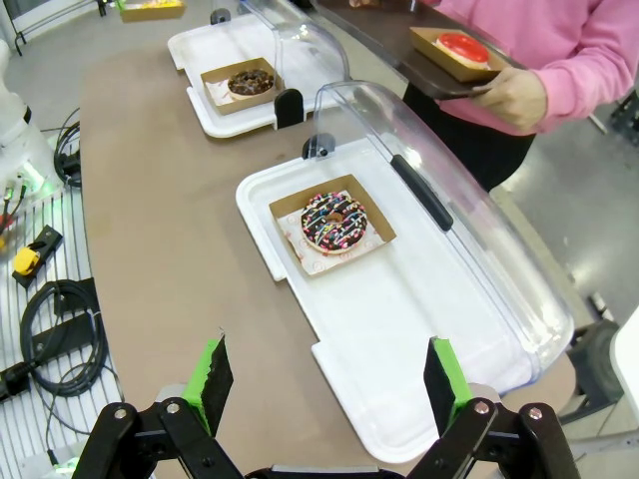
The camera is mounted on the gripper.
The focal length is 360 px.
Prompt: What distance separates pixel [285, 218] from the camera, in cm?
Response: Close to 52.7 cm.

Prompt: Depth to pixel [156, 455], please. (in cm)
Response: 8.9 cm.

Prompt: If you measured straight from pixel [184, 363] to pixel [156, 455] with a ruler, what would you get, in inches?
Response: They're about 14.8 in apart.

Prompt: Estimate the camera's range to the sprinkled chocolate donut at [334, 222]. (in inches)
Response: 19.8 in or so.

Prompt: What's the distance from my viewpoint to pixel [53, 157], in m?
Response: I'd say 0.733 m.

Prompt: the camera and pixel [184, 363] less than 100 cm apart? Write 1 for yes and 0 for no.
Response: 1

